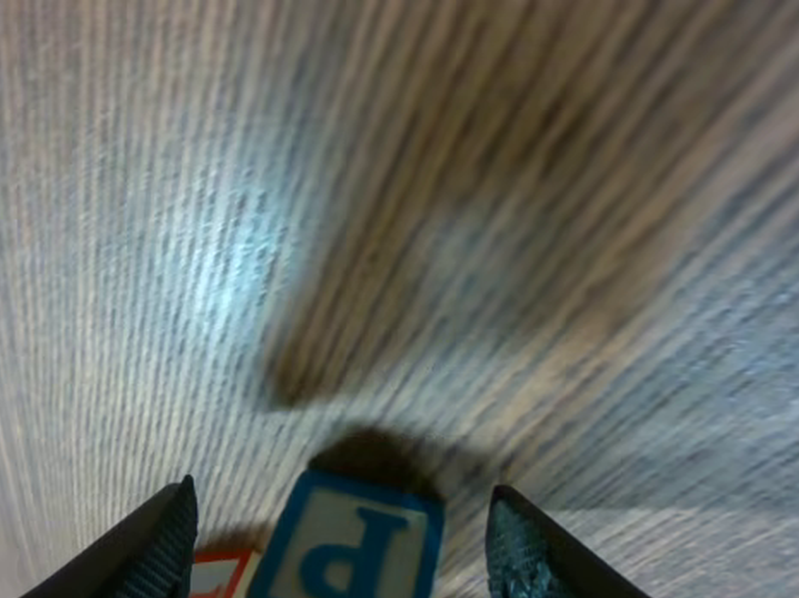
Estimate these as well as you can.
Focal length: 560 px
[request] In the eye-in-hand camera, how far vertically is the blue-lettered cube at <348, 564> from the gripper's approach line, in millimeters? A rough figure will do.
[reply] down by 10 mm
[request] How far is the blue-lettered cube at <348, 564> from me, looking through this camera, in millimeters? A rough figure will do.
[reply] 96 mm
